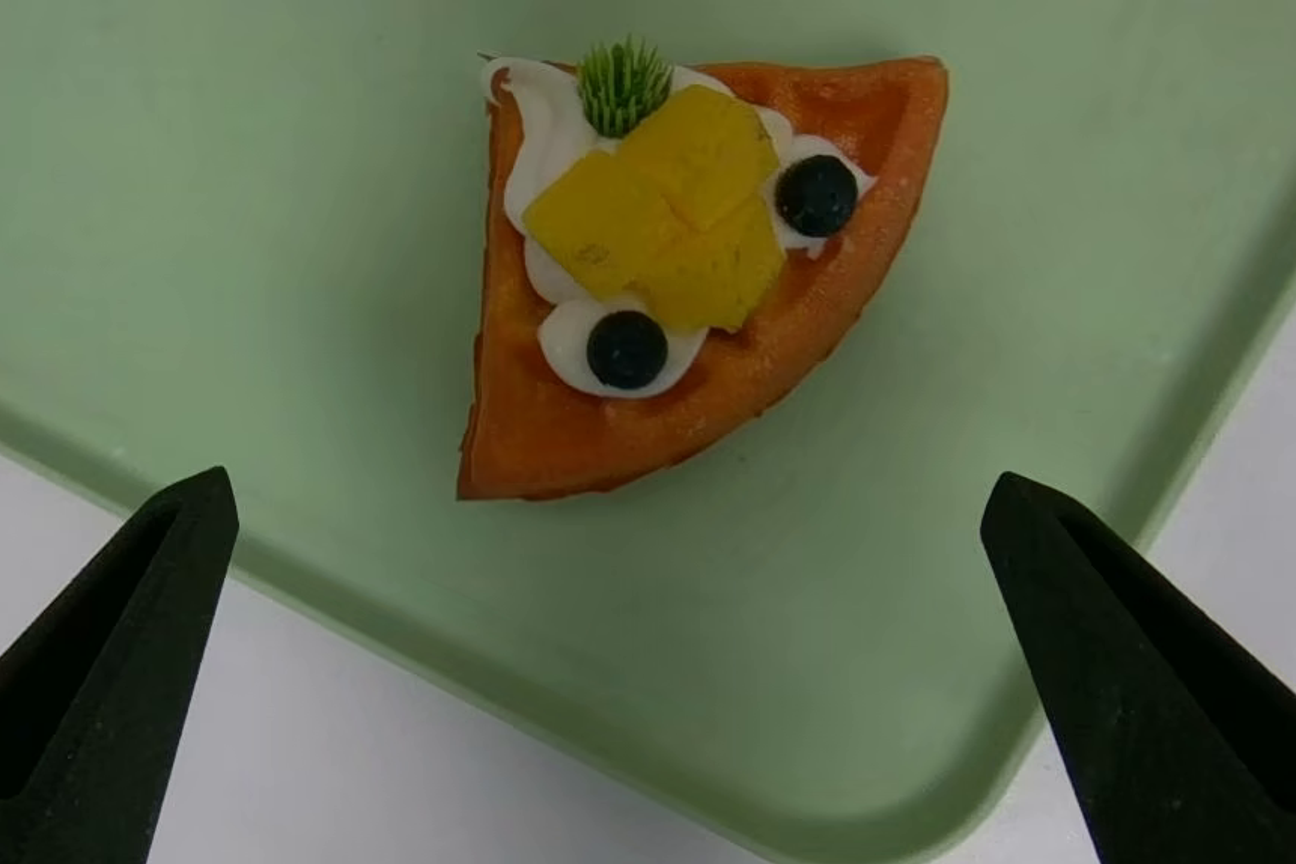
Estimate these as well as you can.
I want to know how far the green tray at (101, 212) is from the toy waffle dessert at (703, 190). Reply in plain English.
About 15.4 centimetres apart.

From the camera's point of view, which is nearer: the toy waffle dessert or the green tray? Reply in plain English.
That would be the toy waffle dessert.

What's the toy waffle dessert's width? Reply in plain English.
The toy waffle dessert: about 6.8 centimetres.

